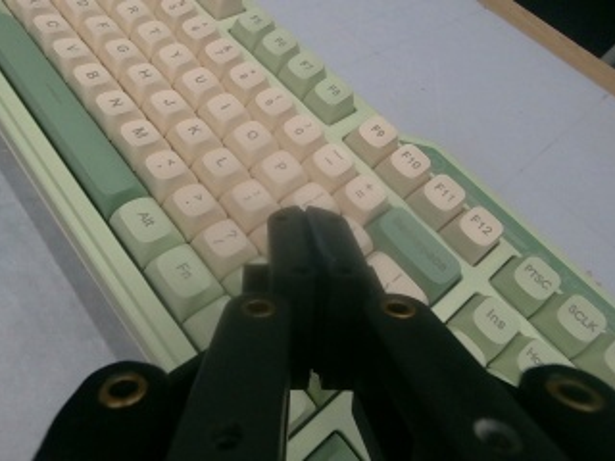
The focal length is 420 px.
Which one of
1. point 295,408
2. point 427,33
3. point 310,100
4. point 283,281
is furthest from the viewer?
point 427,33

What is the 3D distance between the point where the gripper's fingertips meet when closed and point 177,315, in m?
0.05

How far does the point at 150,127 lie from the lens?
161 millimetres

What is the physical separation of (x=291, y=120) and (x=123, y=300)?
98 millimetres

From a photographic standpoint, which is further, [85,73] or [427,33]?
[427,33]

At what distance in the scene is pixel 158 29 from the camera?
19.0cm

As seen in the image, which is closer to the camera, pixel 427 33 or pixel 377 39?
pixel 377 39

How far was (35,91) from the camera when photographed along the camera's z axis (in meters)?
0.16

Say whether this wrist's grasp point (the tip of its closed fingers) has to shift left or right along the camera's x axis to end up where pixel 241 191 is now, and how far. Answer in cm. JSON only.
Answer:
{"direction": "left", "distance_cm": 2.3}

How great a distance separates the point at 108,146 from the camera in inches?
5.99

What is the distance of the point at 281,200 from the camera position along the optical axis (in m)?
0.16

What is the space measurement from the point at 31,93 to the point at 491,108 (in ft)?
0.87

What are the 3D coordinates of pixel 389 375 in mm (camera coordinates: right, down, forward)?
(12, 22, 64)

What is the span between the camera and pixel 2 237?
5.87 inches

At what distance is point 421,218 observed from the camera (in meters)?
0.17

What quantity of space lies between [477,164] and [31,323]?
23.7 cm

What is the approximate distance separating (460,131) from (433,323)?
22.1cm

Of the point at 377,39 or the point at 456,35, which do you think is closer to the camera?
the point at 377,39

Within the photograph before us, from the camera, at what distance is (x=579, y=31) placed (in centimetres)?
141.4

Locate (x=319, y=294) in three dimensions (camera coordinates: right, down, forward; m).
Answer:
(0.002, 0.012, 0.079)

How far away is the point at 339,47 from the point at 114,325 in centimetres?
22.5

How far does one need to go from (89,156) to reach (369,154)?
0.11 meters

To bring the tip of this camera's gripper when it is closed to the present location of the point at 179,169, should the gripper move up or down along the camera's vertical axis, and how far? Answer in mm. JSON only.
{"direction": "up", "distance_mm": 29}

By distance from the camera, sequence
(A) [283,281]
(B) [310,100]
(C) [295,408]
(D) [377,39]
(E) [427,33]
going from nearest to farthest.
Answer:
1. (A) [283,281]
2. (C) [295,408]
3. (B) [310,100]
4. (D) [377,39]
5. (E) [427,33]

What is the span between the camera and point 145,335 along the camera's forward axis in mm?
128

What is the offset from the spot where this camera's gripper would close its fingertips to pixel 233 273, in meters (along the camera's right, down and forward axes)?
(-0.023, 0.008, 0.026)

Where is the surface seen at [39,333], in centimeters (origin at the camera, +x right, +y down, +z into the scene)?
(-9.3, 3.6, 13.6)
